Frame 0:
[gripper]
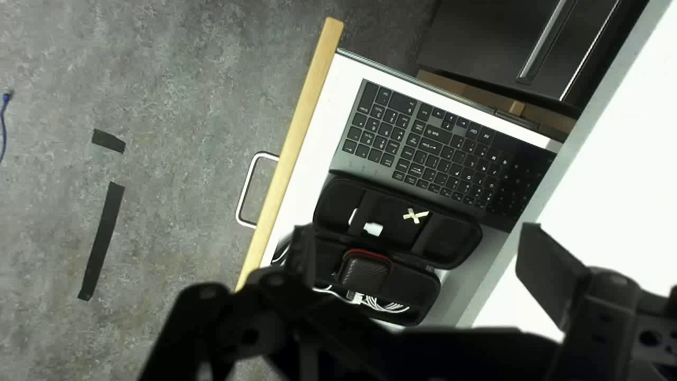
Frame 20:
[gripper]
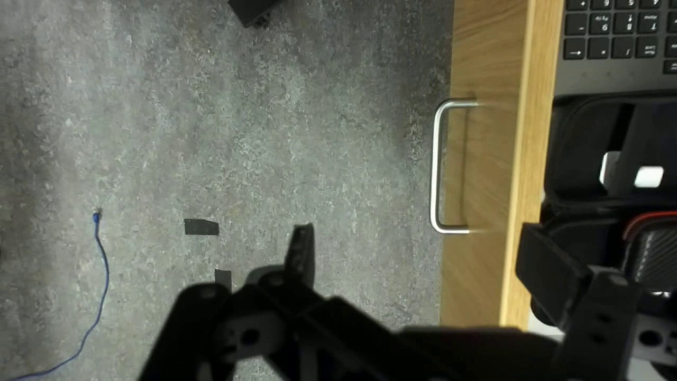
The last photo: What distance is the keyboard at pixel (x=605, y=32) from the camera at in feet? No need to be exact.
Approximately 1 foot.
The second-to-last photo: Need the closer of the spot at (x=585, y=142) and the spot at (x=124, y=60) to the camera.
The spot at (x=585, y=142).
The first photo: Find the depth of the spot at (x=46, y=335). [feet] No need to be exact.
Approximately 5 feet.
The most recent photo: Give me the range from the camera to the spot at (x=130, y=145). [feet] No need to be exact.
Approximately 4 feet.
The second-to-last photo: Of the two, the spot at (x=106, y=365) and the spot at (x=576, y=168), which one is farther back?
The spot at (x=106, y=365).
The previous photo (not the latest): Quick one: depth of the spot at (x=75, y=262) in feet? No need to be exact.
Approximately 5 feet.
